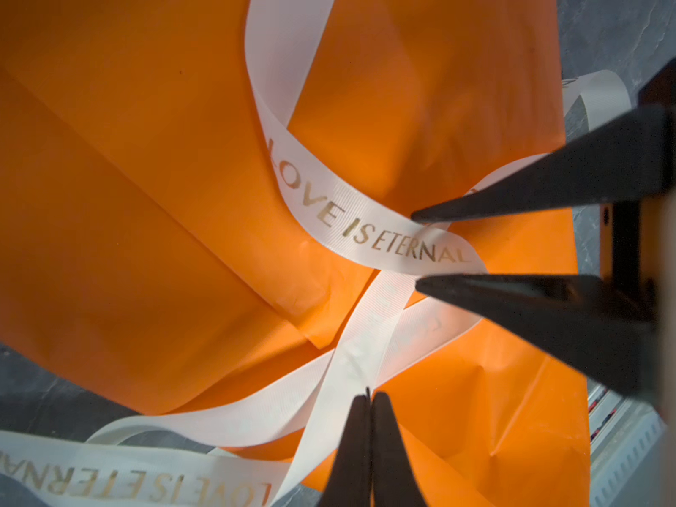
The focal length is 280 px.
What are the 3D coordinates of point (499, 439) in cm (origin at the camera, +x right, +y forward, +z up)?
(10.7, 18.0, -11.5)

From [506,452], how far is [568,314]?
15.5 centimetres

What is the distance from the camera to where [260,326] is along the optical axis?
13.0 cm

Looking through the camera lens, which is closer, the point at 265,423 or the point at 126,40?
the point at 126,40

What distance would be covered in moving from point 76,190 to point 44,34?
38 millimetres

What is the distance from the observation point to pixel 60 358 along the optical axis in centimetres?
11.5

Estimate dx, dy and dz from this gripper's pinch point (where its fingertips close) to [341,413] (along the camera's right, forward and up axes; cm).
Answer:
(-0.6, 4.8, -2.4)

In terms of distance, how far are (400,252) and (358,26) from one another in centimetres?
8.5

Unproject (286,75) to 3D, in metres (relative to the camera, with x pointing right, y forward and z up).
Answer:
(-0.018, 0.105, 0.061)

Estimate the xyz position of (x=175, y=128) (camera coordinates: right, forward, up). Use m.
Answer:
(-0.052, 0.097, 0.038)

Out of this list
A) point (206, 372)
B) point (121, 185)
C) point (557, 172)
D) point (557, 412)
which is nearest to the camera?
point (557, 172)

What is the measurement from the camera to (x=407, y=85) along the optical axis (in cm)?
12.0

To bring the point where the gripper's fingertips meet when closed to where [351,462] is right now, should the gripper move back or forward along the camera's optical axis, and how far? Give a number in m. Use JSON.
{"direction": "back", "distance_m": 0.028}

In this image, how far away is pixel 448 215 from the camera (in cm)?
10.7

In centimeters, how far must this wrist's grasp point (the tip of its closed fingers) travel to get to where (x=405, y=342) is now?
5.9

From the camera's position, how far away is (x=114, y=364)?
11.9cm

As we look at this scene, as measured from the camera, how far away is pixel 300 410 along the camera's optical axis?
5.51 inches

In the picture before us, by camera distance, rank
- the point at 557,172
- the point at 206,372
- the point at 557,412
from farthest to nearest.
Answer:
1. the point at 557,412
2. the point at 206,372
3. the point at 557,172

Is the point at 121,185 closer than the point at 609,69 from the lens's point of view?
Yes

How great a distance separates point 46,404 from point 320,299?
0.430 feet

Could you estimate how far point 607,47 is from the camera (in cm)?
19.9

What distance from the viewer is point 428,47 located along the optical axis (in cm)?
11.8

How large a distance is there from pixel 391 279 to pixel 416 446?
89 mm

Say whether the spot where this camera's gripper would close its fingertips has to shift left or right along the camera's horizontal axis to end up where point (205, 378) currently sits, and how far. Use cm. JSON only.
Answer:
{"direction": "left", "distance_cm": 6.4}

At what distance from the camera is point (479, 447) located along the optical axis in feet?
0.56

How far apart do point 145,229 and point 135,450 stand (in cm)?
9.9

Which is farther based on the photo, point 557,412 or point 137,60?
point 557,412
